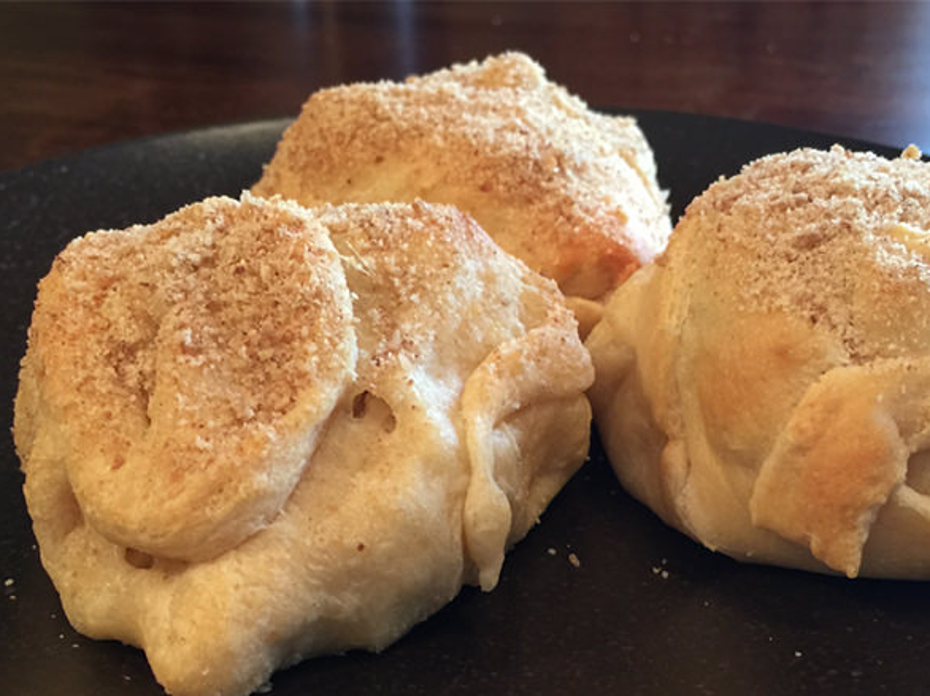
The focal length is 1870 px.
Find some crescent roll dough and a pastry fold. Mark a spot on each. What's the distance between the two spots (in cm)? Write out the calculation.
Crescent roll dough: at (286, 427), depth ≈ 24.1 cm
Pastry fold: at (878, 371), depth ≈ 24.8 cm
Gap in the image plane ≈ 7.8 cm
Depth gap = 24.8 − 24.1 = 0.7 cm
Total distance = √(gap in the image plane² + depth gap²) = √(7.8² + 0.7²) = 7.8 cm
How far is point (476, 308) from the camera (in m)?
0.266
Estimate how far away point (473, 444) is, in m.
0.254
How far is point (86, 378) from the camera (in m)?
0.249
